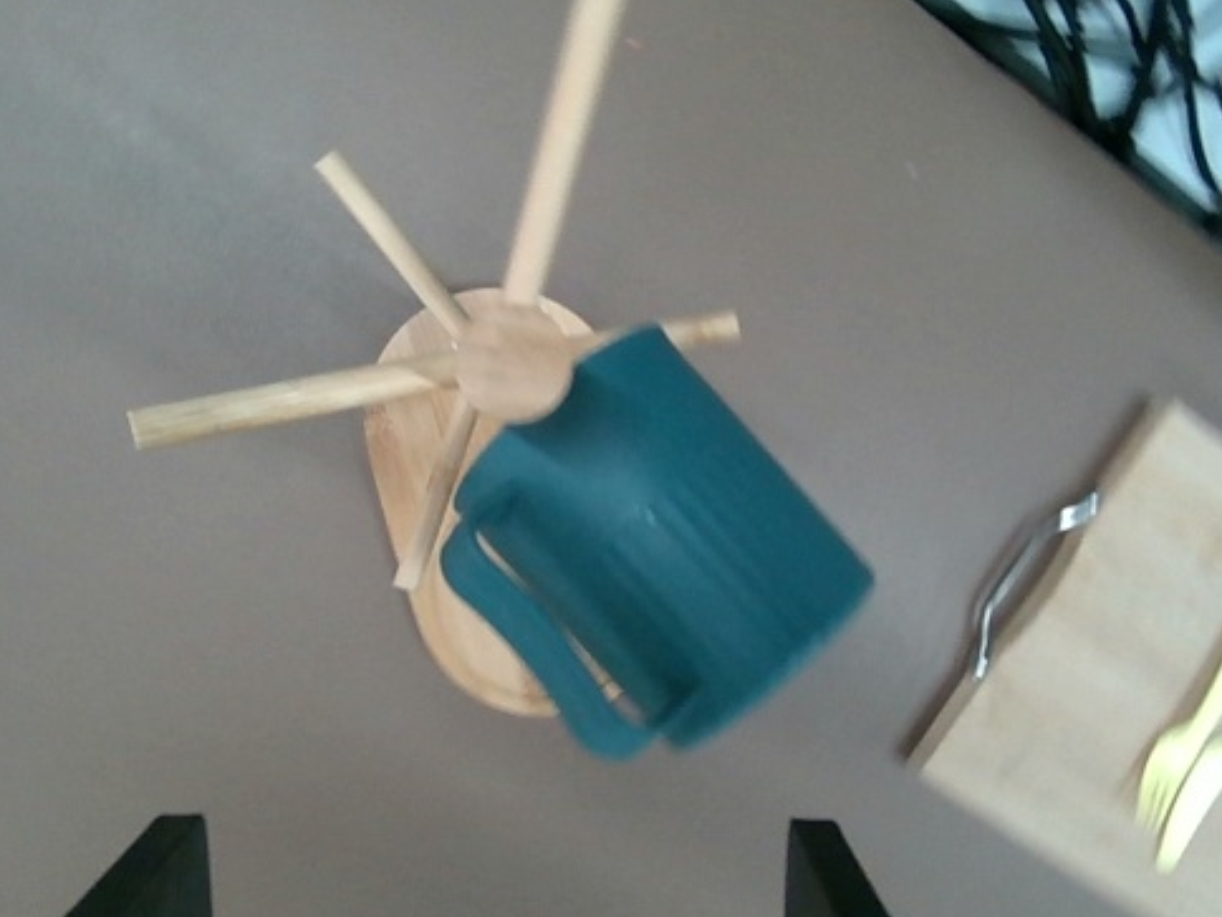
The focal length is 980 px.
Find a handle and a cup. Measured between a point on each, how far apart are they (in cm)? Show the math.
Handle: pixel (475, 572), depth ≈ 24.5 cm
Cup: pixel (632, 544), depth ≈ 25.1 cm
Difference in the image plane ≈ 4.0 cm
Depth difference = 25.1 − 24.5 = 0.6 cm
Distance = √(difference in the image plane² + depth difference²) = √(4.0² + 0.6²) = 4.0 cm
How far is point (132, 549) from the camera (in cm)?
47.6
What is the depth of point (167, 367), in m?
0.466
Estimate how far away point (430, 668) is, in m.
0.503
